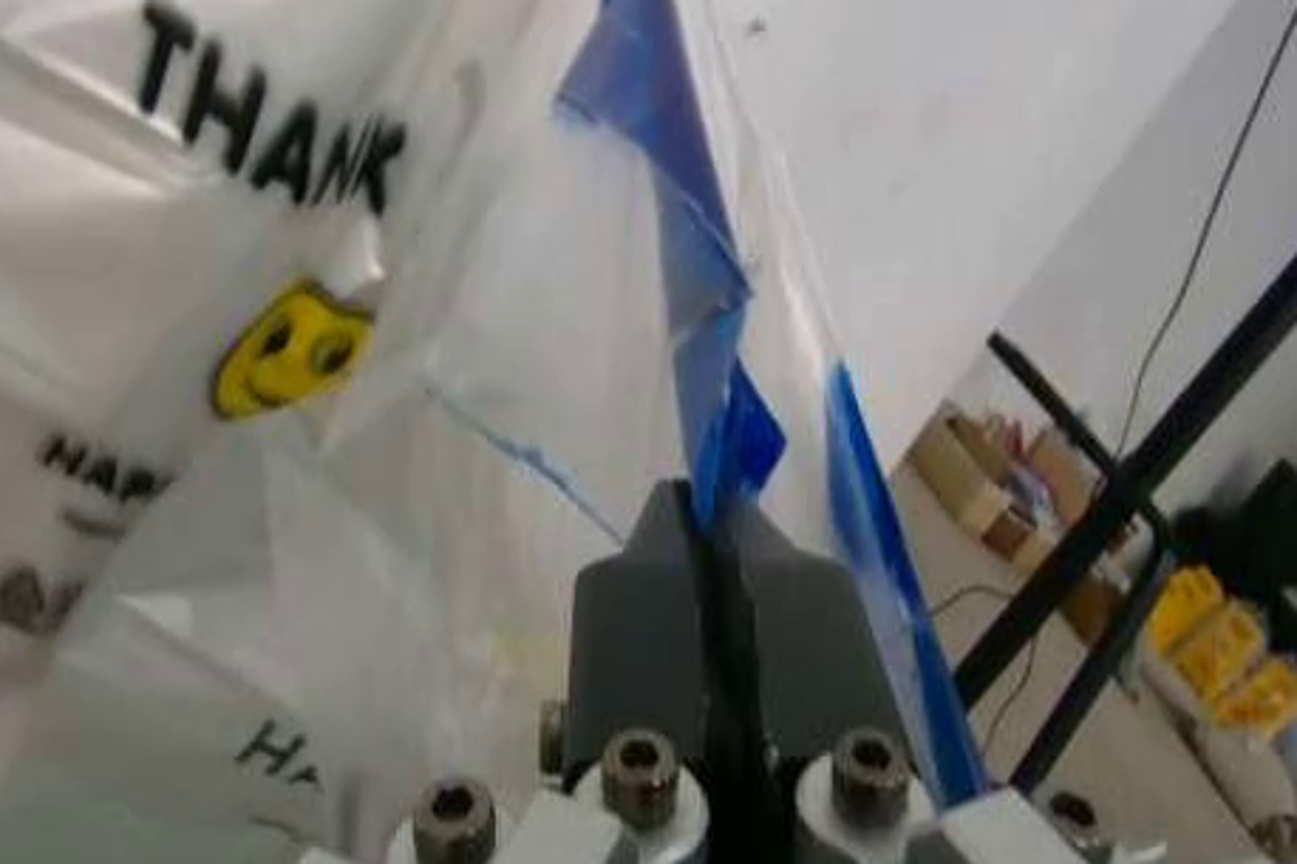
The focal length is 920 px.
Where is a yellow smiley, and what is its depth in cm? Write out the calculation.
Location: (298, 352)
Endpoints: (250, 326), (321, 391)
Size in pixels = sqrt((321 - 250)**2 + (391 - 326)**2) = 96 px
Physical size ~ 4.6 cm
Depth = focal length * physical size / size in pixels = 920 * 4.6 / 96 = 44.1 cm
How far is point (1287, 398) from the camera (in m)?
4.454
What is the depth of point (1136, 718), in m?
3.868
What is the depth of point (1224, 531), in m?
4.217
